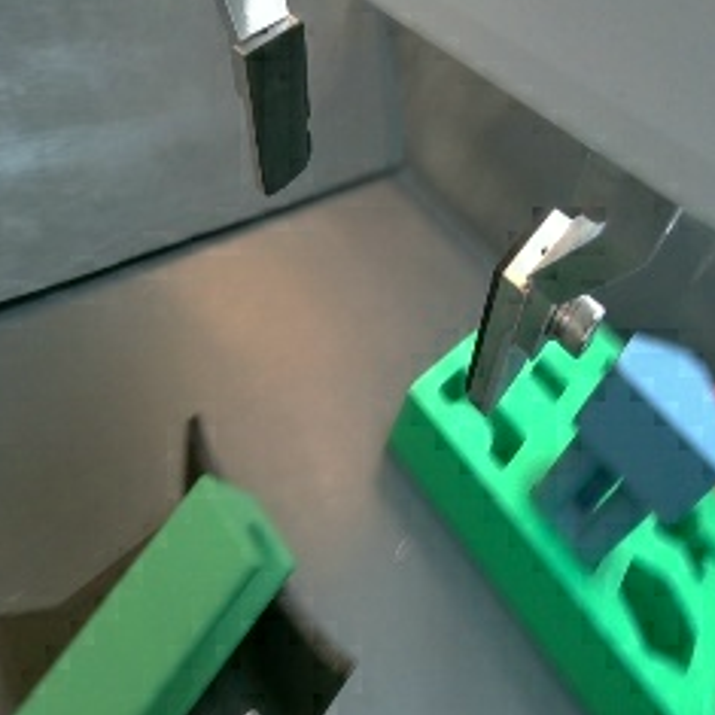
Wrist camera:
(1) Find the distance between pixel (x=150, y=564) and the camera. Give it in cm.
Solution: 17.7 cm
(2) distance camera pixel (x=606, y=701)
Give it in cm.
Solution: 29.3 cm
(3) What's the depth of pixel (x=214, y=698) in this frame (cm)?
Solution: 24.0 cm
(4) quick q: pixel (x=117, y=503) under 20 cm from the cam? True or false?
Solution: false
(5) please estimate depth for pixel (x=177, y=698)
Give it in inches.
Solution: 8.1 in
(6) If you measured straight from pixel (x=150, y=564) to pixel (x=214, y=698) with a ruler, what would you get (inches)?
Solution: 3.7 in
